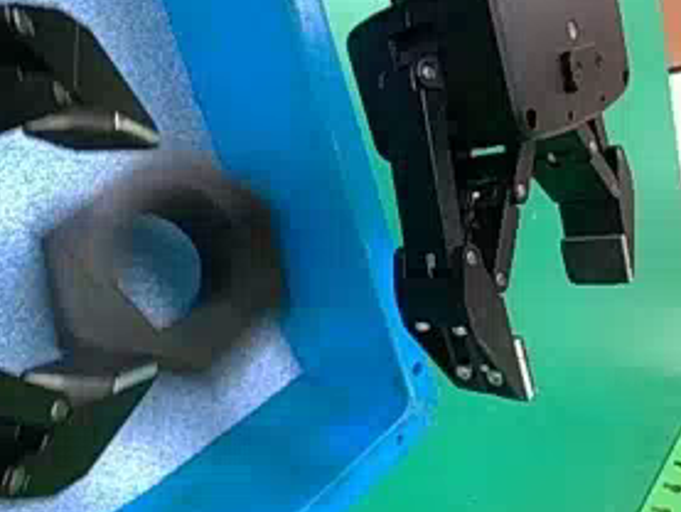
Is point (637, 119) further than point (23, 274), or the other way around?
point (637, 119)

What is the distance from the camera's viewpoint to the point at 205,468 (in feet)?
0.905

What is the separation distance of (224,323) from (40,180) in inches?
4.11

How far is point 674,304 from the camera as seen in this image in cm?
78.0

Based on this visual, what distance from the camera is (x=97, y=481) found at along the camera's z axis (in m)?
0.257

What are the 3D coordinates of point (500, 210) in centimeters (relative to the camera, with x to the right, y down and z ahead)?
(4.4, -1.2, 14.2)

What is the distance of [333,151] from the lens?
240 millimetres

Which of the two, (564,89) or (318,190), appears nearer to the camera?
(564,89)

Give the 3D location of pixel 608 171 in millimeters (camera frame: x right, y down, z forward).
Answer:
(100, -32, 191)

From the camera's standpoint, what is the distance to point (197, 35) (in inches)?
10.83

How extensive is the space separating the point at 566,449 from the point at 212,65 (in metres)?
0.536

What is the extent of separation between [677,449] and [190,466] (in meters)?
0.817

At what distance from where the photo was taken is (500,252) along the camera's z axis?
14.3 cm

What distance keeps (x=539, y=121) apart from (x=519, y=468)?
18.55 inches

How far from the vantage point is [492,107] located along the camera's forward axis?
0.133 metres

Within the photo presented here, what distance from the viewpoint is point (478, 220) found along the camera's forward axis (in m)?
0.147

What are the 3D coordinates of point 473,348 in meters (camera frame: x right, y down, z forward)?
(0.036, 0.025, 0.143)

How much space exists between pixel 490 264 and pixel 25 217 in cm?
20.1

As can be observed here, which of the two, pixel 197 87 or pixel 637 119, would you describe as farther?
pixel 637 119

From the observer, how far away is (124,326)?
9.52 inches

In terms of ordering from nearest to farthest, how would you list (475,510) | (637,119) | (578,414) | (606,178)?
1. (606,178)
2. (475,510)
3. (578,414)
4. (637,119)

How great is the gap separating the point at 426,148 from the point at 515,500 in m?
0.488

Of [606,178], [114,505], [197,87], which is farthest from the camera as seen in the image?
[197,87]
